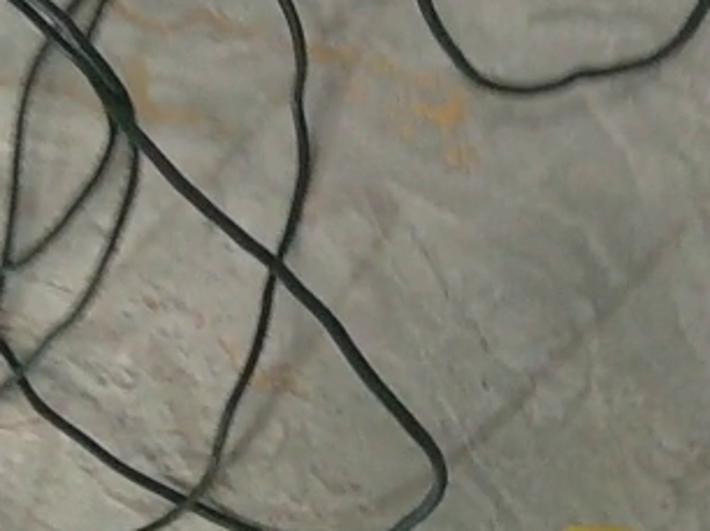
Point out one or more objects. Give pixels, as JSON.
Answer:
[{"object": "loose black cable", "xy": [221, 223]}]

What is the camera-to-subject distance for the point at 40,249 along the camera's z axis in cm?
15.0

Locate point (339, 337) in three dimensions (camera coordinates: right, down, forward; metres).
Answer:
(-0.003, 0.011, 0.138)

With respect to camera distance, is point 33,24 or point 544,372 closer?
point 544,372

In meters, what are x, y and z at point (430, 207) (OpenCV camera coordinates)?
(0.011, -0.009, 0.135)

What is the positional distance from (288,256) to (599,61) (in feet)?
0.17

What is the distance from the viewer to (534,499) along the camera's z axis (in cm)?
13.1

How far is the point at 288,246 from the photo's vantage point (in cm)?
14.0

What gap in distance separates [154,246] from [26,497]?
0.160ft

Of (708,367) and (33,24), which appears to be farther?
(33,24)

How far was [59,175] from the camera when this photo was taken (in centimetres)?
15.0

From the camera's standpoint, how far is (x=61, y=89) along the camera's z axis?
15.0cm

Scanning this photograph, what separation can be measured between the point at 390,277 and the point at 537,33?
41mm

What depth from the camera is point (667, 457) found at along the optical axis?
0.13 meters

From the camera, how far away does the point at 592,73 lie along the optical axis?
0.13 meters

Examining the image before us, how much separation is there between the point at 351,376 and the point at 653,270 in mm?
45

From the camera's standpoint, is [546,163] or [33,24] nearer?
[546,163]

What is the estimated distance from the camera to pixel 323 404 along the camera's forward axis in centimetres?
13.9
